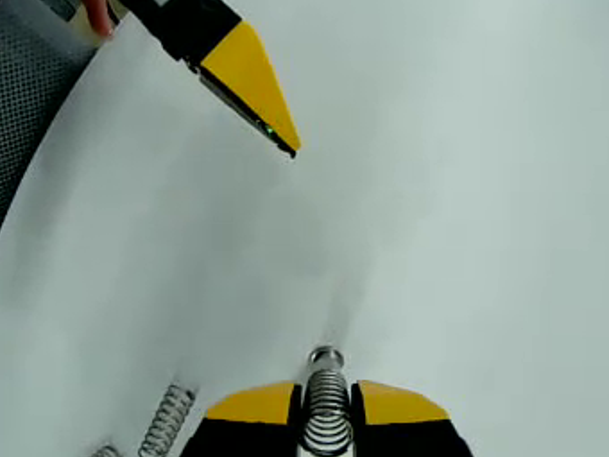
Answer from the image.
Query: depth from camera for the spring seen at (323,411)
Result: ~4.0 in
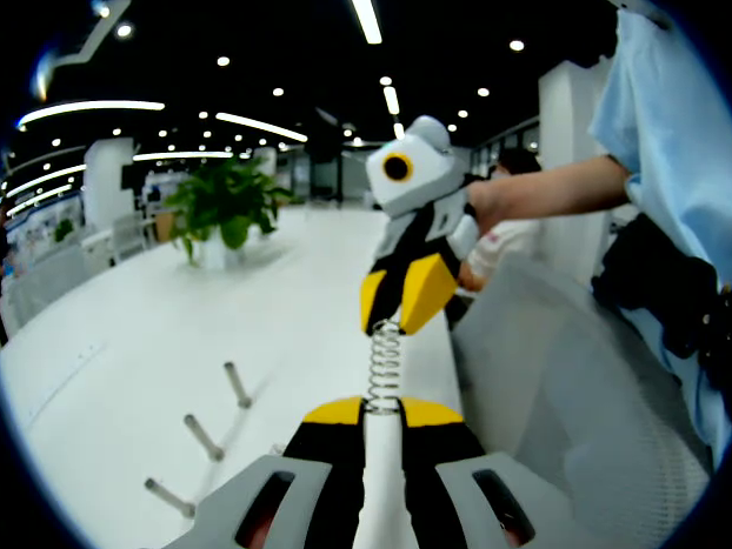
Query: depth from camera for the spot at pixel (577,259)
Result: ~49.5 in
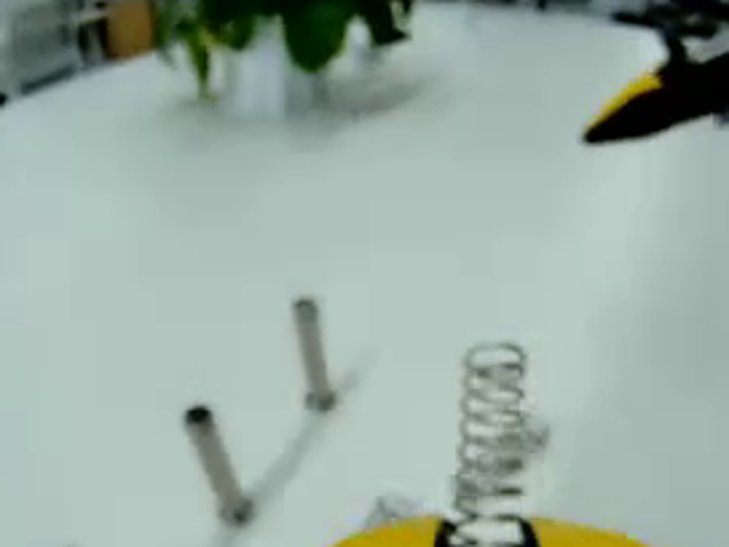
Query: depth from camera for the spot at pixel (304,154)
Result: ~22.0 in
